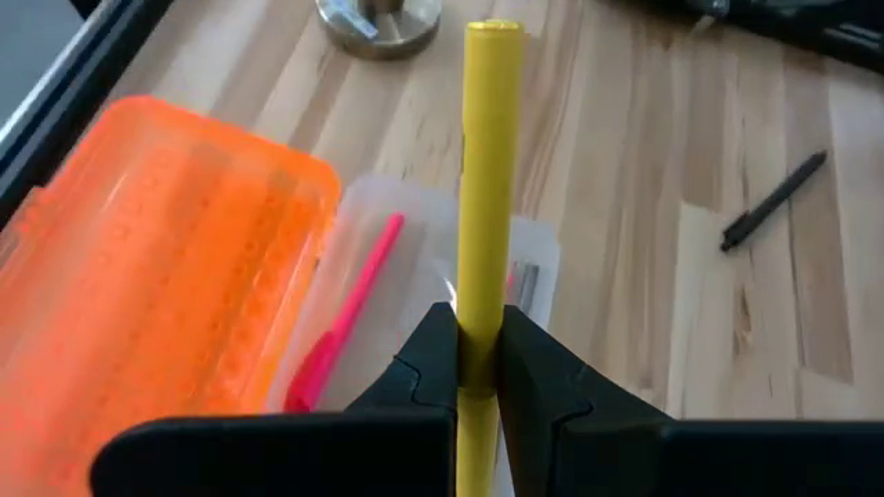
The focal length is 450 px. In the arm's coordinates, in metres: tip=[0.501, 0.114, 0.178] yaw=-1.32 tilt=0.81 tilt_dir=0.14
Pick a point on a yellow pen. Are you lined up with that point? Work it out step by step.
Yellow pen: at (486, 180)
Spot straight below the gripper: (486, 330)
Gap right in the image ~ -0.008 m
Gap up in the image ~ 0.014 m
Image right, in the arm's axes = (cos(yaw), sin(yaw)) = (cos(-1.32), sin(-1.32)) = (0.248, -0.969)
Image up, in the arm's axes = (-sin(yaw), cos(yaw)) = (0.969, 0.248)
Move = gap right * image right + gap up * image up = -0.008 * (0.248, -0.969) + 0.014 * (0.969, 0.248) = (0.012, 0.011) m
New position = tip + move = (0.501, 0.114) + (0.012, 0.011) = (0.513, 0.125) m
Length of the move = sqrt(0.012**2 + 0.011**2) = 0.016 m
Lined up (within 0.02 m)? 0.016 < 0.02, so yes
